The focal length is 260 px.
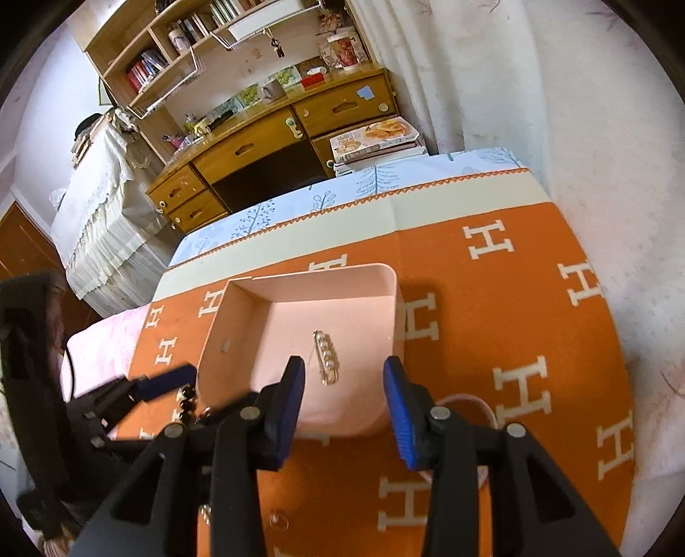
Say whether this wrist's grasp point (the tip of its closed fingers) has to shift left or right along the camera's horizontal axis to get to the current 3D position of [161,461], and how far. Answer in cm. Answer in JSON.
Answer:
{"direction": "left", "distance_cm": 5.6}

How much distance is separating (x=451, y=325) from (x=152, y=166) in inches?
63.07

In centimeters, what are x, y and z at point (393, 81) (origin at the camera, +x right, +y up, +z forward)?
(17.2, 73.5, 66.8)

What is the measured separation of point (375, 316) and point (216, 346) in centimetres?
15.9

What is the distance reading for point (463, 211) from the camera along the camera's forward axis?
0.856 feet

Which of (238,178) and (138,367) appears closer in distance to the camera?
(138,367)

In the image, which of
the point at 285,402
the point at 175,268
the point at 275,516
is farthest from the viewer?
the point at 175,268

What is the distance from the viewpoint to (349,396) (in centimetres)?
20.1

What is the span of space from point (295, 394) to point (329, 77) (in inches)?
43.92

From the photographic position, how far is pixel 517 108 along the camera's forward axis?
9.70 inches

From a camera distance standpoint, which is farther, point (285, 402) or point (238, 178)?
point (238, 178)

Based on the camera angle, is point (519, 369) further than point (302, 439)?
No

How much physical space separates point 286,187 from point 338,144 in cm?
68.5

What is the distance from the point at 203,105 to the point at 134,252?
3.057 feet

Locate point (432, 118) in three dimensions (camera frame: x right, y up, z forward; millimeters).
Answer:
(218, 432, 510)

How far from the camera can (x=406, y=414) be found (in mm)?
79

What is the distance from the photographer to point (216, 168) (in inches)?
36.20

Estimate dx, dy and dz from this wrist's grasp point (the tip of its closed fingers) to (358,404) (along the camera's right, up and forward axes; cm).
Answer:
(1.0, -5.0, 6.6)

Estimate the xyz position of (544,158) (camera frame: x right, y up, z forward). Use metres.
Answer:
(0.247, 0.168, 0.218)

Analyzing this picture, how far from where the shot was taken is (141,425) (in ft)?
0.879

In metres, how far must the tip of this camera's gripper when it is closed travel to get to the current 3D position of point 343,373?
0.089

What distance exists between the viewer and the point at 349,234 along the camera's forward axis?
304 mm

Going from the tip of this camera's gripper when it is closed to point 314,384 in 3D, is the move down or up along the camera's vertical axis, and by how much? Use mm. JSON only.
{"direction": "down", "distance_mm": 41}

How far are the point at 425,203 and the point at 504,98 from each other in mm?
242

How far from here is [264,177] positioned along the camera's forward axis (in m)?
1.215

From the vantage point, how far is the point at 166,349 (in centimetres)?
32.8

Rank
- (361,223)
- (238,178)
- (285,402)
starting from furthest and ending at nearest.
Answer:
(238,178) > (361,223) > (285,402)
